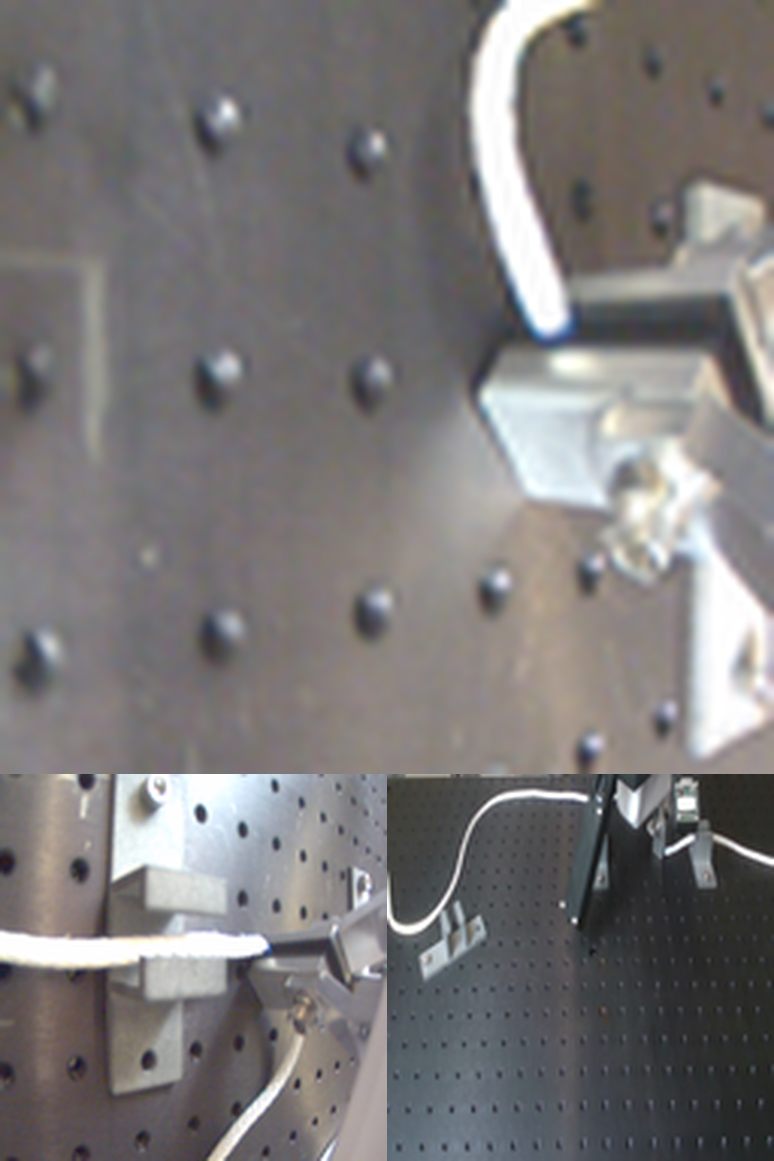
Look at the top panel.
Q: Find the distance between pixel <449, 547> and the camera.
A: 14.2 cm
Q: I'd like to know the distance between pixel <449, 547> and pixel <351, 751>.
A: 2.8 cm
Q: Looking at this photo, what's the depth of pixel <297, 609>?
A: 12.5 cm
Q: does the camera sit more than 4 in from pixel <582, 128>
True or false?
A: True
